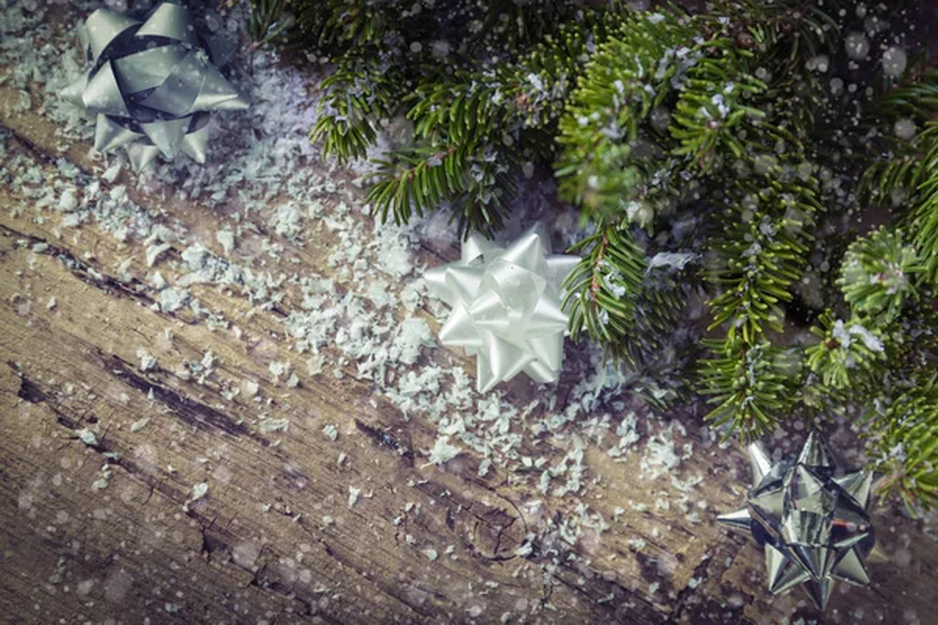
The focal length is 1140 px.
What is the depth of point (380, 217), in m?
0.372
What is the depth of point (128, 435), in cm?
36.4
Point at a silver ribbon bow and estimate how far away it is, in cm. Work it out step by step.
Location: (809, 521)
Edge pixels: (757, 444), (829, 597)
Size in pixels = sqrt((829 - 757)^2 + (597 - 444)^2) = 169 px
Actual size ≈ 5.1 cm
Distance from the camera = focal length * actual size / size in pixels = 1140 * 5.1 / 169 = 34.4 cm
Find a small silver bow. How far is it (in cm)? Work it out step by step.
Location: (505, 307)
Edge pixels: (480, 236), (535, 380)
Size in pixels = sqrt((535 - 480)^2 + (380 - 236)^2) = 154 px
Actual size ≈ 4.7 cm
Distance from the camera = focal length * actual size / size in pixels = 1140 * 4.7 / 154 = 34.8 cm
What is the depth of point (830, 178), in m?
0.328
